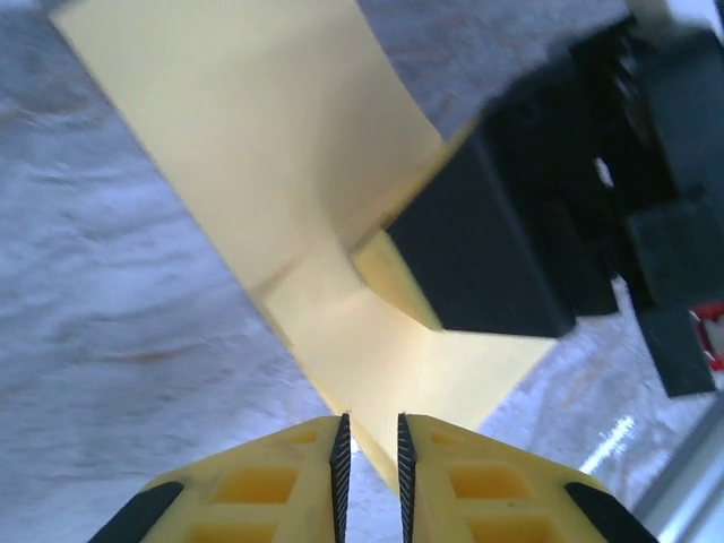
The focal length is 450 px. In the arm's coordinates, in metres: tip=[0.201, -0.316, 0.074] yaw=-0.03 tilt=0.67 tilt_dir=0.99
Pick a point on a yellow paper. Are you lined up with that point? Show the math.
Yellow paper: at (273, 110)
Going straight down, the gripper lands at: (303, 395)
Offset right in the image ≈ -0.013 m
Offset up in the image ≈ 0.098 m
Image right, in the arm's axes = (cos(yaw), sin(yaw)) = (cos(-0.03), sin(-0.03)) = (1.000, -0.030)
Image up, in the arm's axes = (-sin(yaw), cos(yaw)) = (0.030, 1.000)
Move = offset right × image right + offset up × image up = -0.013 × (1.000, -0.030) + 0.098 × (0.030, 1.000) = (-0.010, 0.098) m
Target = tip + move = (0.201, -0.316) + (-0.010, 0.098) = (0.191, -0.218) m
Distance to move = √((-0.010)² + 0.098²) = 0.099 m
Lined up (within 0.02 m)? 0.099 ≥ 0.02, so no
